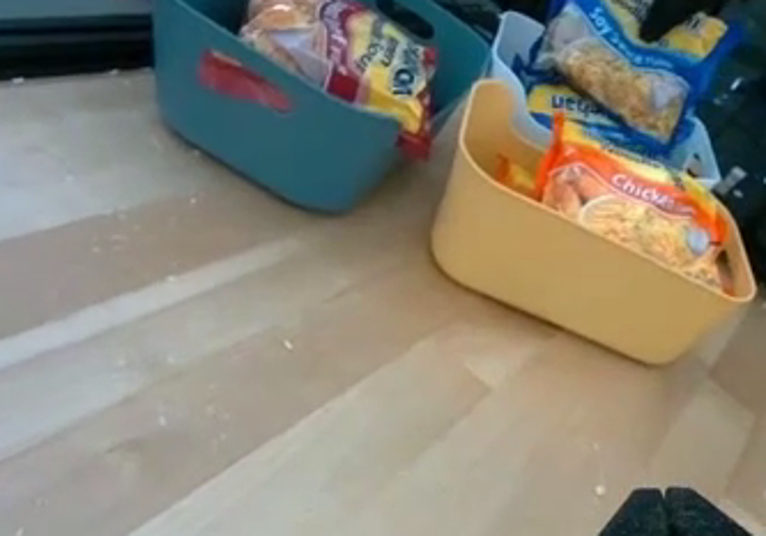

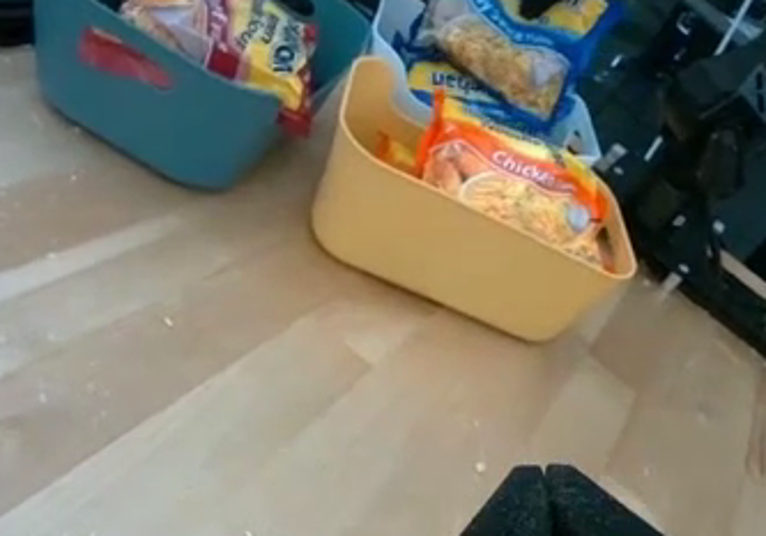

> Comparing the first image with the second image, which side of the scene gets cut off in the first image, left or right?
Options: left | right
right
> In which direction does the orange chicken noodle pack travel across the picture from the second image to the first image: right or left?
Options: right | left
right
